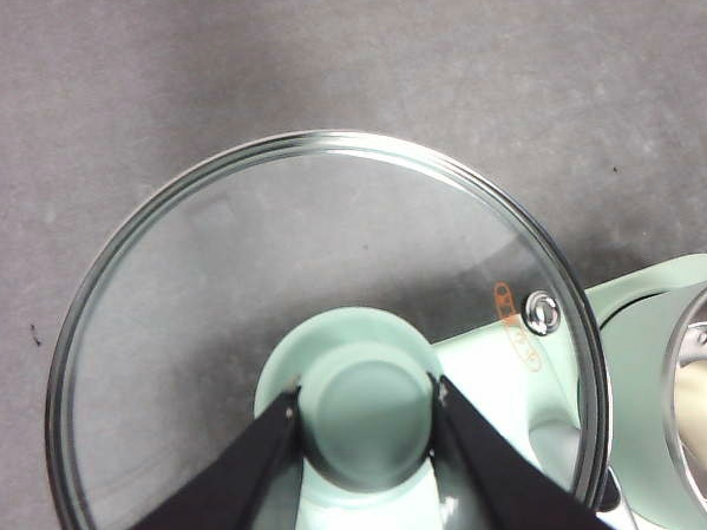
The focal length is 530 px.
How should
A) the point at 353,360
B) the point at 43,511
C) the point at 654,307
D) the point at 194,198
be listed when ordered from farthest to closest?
the point at 43,511, the point at 654,307, the point at 194,198, the point at 353,360

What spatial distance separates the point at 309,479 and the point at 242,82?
1.213 ft

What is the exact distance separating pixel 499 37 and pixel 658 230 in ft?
0.691

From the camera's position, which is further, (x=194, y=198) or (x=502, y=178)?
(x=502, y=178)

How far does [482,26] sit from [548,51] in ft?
0.200

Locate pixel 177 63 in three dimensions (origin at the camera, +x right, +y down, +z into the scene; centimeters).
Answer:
(-13.6, -15.6, 42.1)

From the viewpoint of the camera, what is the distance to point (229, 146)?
412 mm

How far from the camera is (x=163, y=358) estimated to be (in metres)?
0.371

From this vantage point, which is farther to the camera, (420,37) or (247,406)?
(420,37)

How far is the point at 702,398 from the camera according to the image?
283 millimetres

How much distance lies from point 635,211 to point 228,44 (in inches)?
14.02

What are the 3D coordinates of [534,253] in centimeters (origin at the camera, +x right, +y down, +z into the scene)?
(5.7, -0.4, 16.7)

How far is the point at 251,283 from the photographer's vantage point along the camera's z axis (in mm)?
386

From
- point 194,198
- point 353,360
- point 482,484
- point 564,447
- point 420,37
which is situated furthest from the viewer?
point 420,37

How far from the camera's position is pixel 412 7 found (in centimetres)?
45.9

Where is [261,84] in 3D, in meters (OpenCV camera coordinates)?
(-0.072, -0.142, 0.426)

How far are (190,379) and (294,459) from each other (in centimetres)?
28.5

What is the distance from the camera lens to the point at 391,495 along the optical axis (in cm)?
11.2

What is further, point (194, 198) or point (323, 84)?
point (323, 84)

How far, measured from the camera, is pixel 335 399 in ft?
0.354

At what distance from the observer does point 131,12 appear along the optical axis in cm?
42.6

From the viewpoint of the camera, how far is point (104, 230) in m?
0.387

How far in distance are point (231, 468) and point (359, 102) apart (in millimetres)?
386
